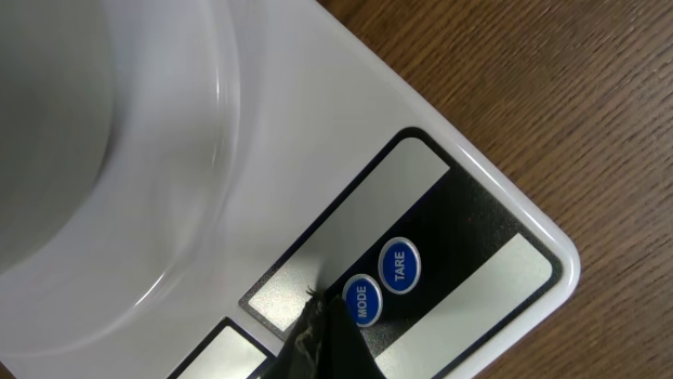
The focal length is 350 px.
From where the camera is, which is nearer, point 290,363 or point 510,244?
point 290,363

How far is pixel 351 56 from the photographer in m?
0.087

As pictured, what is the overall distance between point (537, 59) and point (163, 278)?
0.393ft

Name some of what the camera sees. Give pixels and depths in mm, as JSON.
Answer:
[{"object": "scale", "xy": [311, 138], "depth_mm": 90}]

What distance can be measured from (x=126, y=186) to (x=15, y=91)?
3.5cm

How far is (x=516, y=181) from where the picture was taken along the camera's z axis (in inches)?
4.03

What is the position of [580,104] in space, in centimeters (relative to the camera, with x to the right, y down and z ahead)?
(6.8, -2.4, 9.8)

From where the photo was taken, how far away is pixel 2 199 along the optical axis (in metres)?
0.088

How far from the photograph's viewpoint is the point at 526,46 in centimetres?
9.9

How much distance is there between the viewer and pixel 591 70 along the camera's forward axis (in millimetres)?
97

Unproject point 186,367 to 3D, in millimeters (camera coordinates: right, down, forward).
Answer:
(-45, 54, 104)

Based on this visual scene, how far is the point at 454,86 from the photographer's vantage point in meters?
0.103

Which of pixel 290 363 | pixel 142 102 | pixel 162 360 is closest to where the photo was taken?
pixel 290 363

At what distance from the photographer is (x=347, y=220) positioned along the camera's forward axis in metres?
0.092

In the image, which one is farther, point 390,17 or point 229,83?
point 390,17

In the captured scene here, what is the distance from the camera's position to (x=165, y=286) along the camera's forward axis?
9.7 cm

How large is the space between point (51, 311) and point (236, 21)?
90mm
